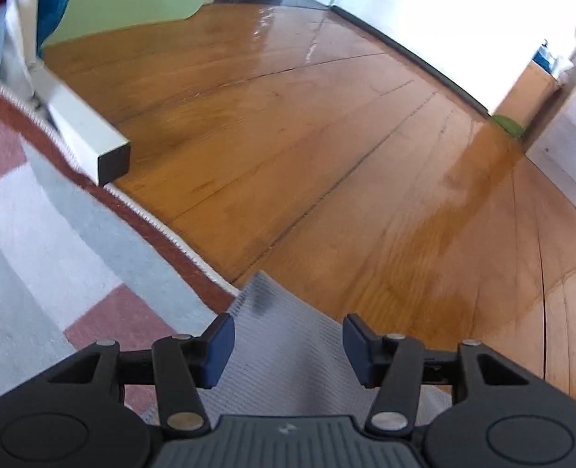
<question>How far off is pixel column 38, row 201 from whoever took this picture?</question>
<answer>Roughly 22.4 centimetres from the viewpoint.</answer>
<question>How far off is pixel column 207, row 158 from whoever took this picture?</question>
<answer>Roughly 33.9 centimetres from the viewpoint.</answer>
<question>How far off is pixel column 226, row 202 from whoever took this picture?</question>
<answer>Roughly 30.9 centimetres from the viewpoint.</answer>
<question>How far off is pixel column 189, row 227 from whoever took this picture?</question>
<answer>Roughly 27.5 centimetres from the viewpoint.</answer>
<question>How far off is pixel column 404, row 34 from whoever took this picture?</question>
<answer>Roughly 107.4 centimetres from the viewpoint.</answer>
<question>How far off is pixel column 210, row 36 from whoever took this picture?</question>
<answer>Roughly 57.3 centimetres from the viewpoint.</answer>
